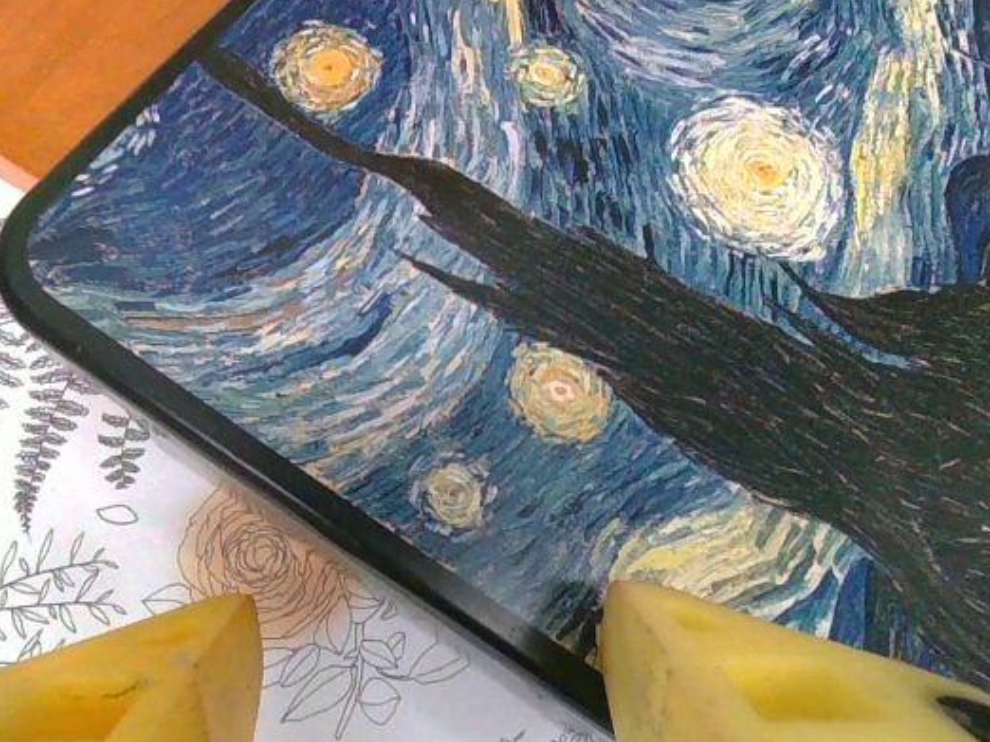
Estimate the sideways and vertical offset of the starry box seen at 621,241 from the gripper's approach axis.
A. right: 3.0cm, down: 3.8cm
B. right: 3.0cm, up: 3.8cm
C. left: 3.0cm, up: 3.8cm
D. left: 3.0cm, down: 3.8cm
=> B
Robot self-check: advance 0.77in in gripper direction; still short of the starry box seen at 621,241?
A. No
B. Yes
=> B
